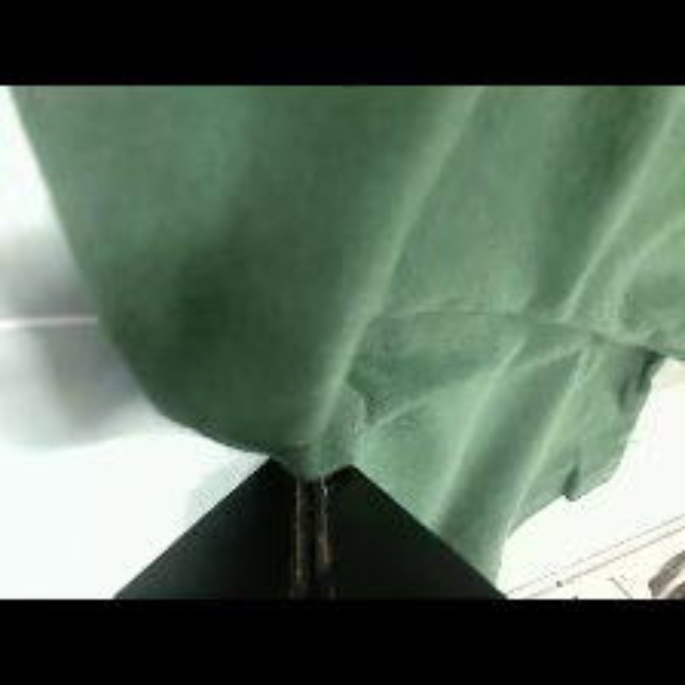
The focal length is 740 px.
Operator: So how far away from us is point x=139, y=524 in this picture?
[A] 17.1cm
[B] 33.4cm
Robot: A
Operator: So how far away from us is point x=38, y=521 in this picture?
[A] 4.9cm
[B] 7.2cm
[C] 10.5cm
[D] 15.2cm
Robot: D
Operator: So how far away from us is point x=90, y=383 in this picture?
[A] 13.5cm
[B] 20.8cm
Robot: A
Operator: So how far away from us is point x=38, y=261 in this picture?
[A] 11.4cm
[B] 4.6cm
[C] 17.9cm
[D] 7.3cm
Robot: A
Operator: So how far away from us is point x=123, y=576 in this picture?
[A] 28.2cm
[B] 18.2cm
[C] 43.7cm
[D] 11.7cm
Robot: B
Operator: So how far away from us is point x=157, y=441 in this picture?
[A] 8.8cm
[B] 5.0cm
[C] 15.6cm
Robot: C
